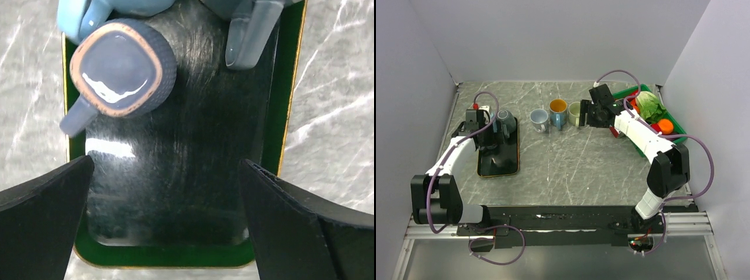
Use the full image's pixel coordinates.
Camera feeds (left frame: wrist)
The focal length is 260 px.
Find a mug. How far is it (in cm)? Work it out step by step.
Location: (123, 68)
Edges: (97, 27), (125, 117)
Size in pixels = √((125 - 97)² + (117 - 27)²) = 94 px
Actual size ≈ 4.7 cm
Distance from the camera = focal length × actual size / size in pixels = 260 × 4.7 / 94 = 13.0 cm
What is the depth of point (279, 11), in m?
0.136
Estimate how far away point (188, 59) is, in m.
0.218
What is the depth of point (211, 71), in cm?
22.1
